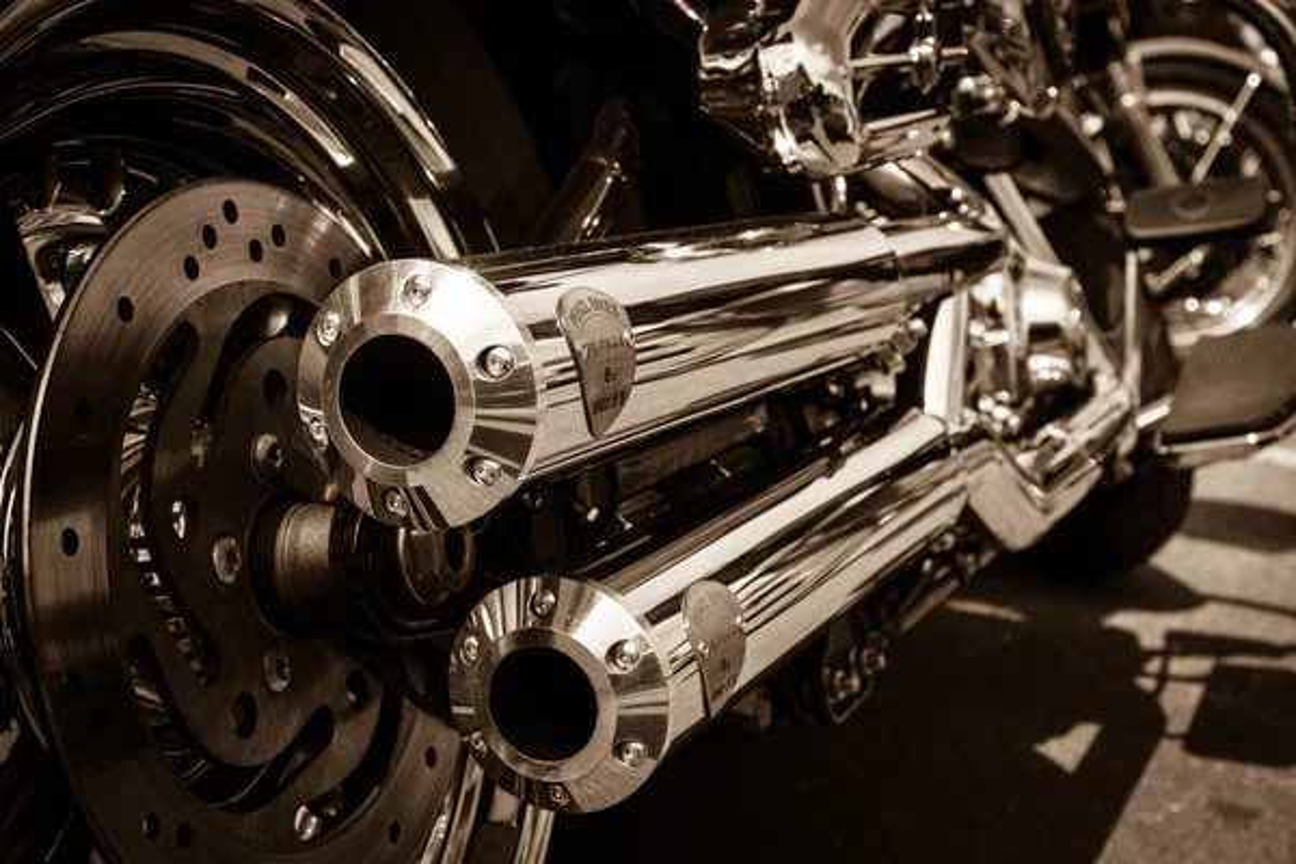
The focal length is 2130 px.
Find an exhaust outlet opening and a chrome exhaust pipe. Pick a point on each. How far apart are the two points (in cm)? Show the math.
Exhaust outlet opening: at (396, 400), depth ≈ 83.4 cm
Chrome exhaust pipe: at (597, 344), depth ≈ 84.7 cm
Difference in the image plane ≈ 8.2 cm
Depth difference = 84.7 − 83.4 = 1.3 cm
Distance = √(difference in the image plane² + depth difference²) = √(8.2² + 1.3²) = 8.3 cm
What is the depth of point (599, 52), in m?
1.156
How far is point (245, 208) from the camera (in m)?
0.931
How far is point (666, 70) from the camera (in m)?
1.168
